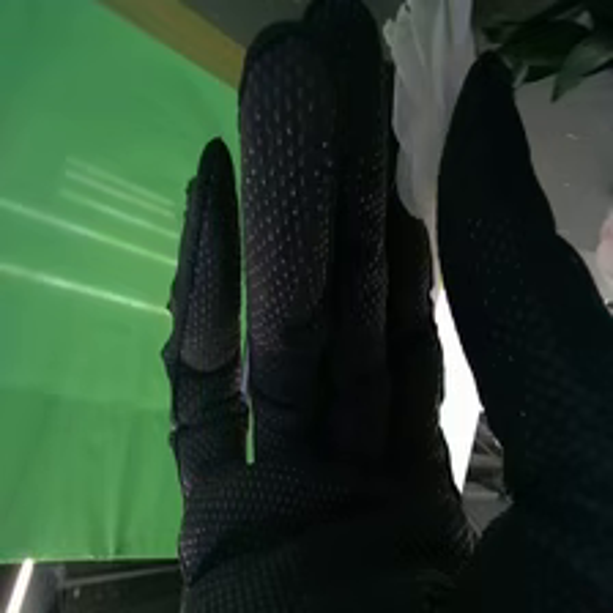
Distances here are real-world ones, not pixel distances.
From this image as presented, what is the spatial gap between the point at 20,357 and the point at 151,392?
393 mm

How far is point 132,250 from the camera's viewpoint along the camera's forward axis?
107.1 cm

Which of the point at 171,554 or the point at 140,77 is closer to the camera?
the point at 140,77

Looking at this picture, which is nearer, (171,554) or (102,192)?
(102,192)

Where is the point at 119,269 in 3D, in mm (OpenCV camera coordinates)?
(-660, -68, 1065)

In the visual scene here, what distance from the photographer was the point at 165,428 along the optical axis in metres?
1.219

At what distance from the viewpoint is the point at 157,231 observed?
3.581 feet

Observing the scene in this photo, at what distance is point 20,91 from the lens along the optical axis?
89.6 centimetres

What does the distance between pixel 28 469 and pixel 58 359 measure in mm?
238

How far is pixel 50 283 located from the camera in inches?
39.34

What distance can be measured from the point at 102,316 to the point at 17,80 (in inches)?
17.47

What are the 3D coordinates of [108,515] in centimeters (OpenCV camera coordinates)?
(-77.5, 45.7, 117.8)

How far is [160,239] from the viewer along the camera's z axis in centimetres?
109.8

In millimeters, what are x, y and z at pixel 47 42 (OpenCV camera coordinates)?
(-769, -434, 903)

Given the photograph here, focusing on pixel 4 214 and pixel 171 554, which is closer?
pixel 4 214

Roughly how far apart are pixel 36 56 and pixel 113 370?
1.936ft

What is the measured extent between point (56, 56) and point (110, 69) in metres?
0.139

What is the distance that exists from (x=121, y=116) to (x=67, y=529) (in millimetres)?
864

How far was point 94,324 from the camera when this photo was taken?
41.94 inches

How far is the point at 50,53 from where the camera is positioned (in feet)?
2.980

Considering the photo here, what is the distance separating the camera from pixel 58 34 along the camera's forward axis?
909mm
